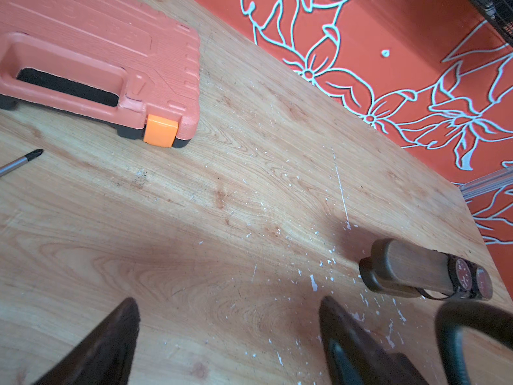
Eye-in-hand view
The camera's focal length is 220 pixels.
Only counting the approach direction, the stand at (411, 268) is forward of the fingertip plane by 12 cm.
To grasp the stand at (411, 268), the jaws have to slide right.
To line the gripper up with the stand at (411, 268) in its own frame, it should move 21 cm right and 10 cm down.
